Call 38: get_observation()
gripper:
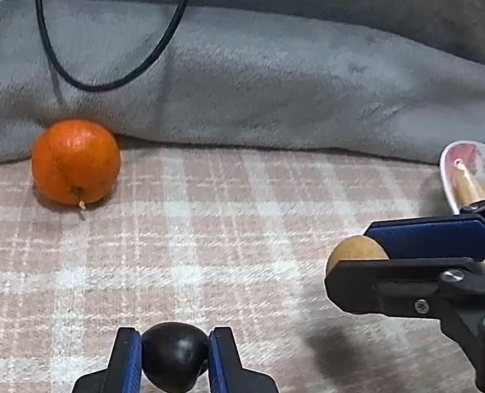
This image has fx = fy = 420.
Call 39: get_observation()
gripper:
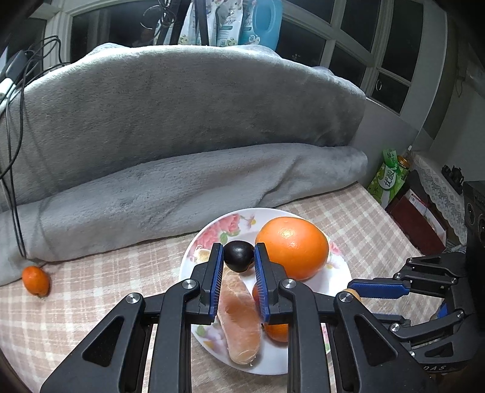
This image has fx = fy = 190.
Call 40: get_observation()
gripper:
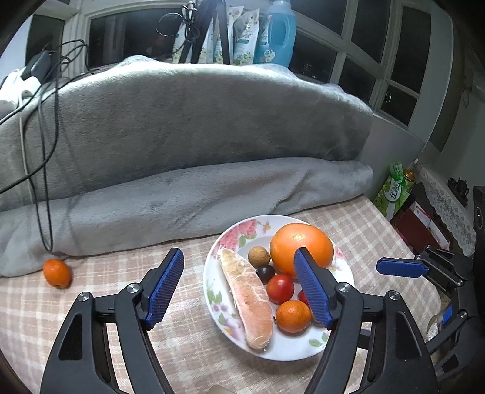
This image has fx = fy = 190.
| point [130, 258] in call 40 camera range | 8 inches |
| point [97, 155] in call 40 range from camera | 6 inches |
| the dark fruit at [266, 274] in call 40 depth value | 8 inches |
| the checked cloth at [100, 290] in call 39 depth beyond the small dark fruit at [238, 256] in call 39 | 1 inch |
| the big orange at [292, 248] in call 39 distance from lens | 6 inches |
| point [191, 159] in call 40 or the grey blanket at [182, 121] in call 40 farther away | point [191, 159] in call 40 |
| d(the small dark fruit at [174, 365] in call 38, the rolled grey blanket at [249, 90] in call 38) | 6 inches |
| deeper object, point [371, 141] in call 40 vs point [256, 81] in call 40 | point [371, 141] in call 40 |
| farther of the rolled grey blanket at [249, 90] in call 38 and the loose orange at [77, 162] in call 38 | the rolled grey blanket |
